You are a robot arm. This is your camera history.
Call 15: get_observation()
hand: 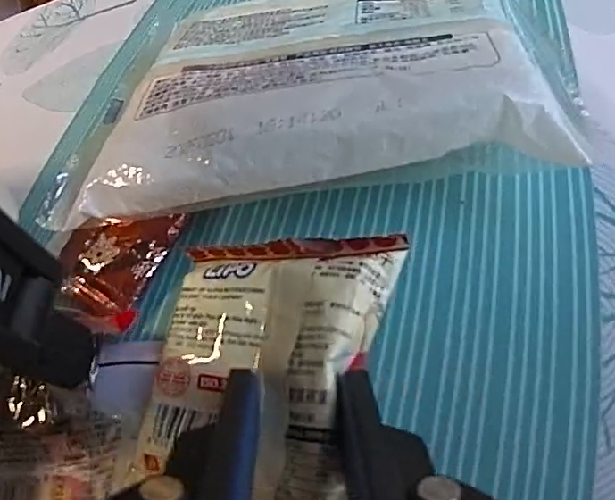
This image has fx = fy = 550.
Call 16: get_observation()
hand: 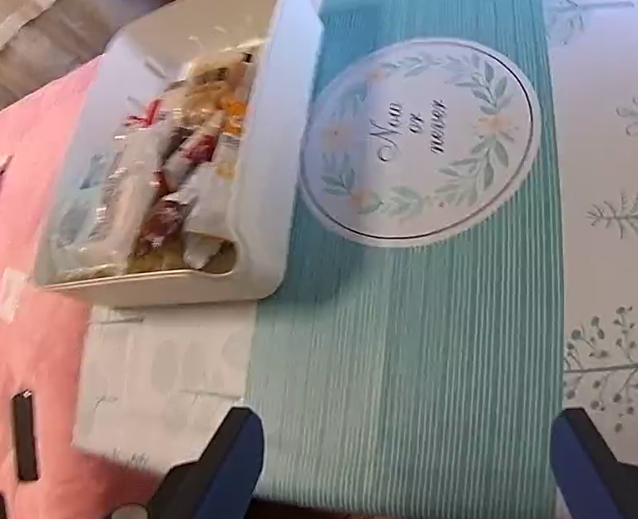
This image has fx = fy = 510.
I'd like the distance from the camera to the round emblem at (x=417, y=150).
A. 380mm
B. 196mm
A.
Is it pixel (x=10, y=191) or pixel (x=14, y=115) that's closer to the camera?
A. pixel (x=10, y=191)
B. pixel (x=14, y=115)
A.
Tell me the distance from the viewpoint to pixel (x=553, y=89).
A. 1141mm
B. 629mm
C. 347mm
C.
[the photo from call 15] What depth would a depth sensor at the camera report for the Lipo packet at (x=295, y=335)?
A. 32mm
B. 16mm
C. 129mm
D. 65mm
C.
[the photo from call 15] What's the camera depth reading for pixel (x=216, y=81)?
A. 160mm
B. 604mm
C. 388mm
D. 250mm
A.
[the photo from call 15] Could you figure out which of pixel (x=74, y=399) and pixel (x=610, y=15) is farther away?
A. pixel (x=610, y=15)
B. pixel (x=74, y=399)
A.
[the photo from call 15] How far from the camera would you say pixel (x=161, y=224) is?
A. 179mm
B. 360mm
A.
